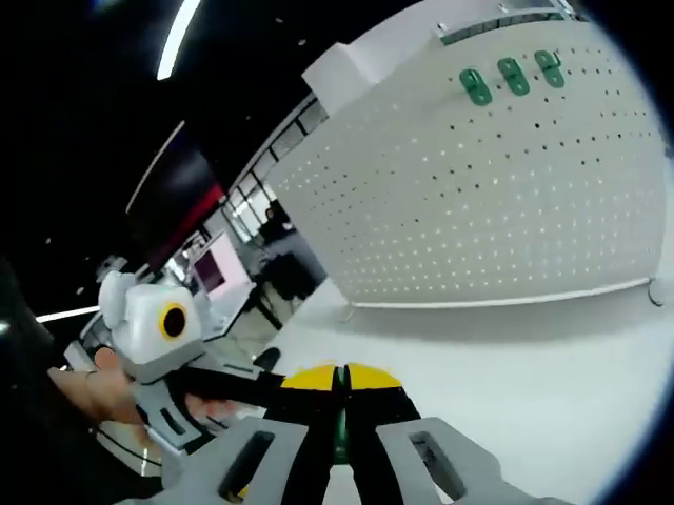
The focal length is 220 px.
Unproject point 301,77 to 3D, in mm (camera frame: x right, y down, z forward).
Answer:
(-554, -2575, 2311)

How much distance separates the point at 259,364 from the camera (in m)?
0.479

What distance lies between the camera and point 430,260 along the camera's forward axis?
338 mm

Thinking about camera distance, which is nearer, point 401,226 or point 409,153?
point 409,153

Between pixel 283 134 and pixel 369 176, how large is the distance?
441.4 cm

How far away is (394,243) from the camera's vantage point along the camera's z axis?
35.9 centimetres

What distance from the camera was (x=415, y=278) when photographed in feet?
1.243

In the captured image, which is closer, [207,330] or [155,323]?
[155,323]

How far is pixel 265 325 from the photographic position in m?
2.719

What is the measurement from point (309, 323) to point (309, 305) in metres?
0.100

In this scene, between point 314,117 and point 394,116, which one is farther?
point 314,117

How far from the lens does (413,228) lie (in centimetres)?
32.1

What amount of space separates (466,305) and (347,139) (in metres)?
0.335

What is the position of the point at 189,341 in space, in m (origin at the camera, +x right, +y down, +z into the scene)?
(-0.119, 0.064, 0.137)

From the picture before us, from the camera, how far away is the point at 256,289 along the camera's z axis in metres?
0.777

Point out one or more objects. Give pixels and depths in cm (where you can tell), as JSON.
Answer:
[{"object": "green hook", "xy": [337, 426]}, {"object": "white perforated mounting plate", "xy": [474, 201], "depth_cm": 24.0}]

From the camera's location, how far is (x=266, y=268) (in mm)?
2811

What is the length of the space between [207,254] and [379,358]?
2.635 feet
